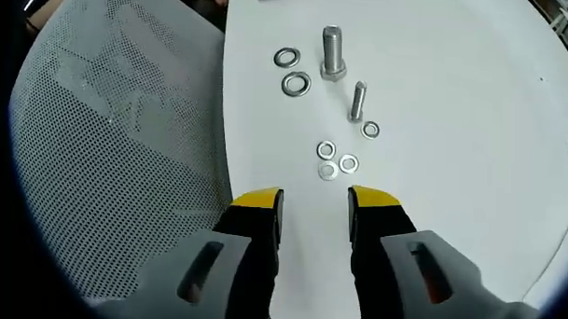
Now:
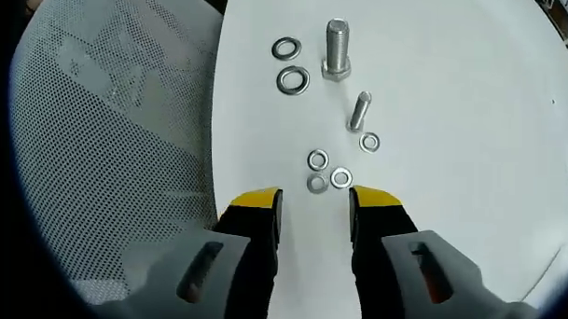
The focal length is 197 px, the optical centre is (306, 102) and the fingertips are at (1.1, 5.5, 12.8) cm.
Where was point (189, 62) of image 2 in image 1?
[190, 82]
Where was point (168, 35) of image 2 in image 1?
[169, 55]
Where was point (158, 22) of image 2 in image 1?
[159, 42]
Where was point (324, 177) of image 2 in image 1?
[333, 164]
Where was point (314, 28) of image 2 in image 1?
[311, 37]
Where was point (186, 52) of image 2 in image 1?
[187, 71]
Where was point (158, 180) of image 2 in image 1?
[166, 196]
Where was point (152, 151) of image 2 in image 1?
[157, 169]
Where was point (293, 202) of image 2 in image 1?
[297, 198]
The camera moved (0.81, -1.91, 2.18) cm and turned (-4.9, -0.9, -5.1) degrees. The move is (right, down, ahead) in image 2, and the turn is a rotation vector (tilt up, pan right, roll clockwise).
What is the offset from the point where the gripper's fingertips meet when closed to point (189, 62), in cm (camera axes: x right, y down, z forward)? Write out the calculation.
Match in image 1: (190, 82)
Lens distortion: too large to triangulate
Estimated depth ≈ 22.4 cm
Right of the camera ≈ -15.4 cm
Down from the camera ≈ -5.2 cm
From the fingertips = (right, down, depth) - fingertips = (-15.4, -5.2, 22.4) - (1.1, 5.5, 12.8) = (-16.5, -10.7, 9.6) cm
Between the fingers? no
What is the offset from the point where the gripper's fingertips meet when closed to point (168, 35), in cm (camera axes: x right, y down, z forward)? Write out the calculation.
Match in image 1: (169, 55)
Lens distortion: too large to triangulate
Estimated depth ≈ 19.3 cm
Right of the camera ≈ -17.4 cm
Down from the camera ≈ -8.4 cm
From the fingertips = (right, down, depth) - fingertips = (-17.4, -8.4, 19.3) - (1.1, 5.5, 12.8) = (-18.5, -13.9, 6.5) cm
Between the fingers? no
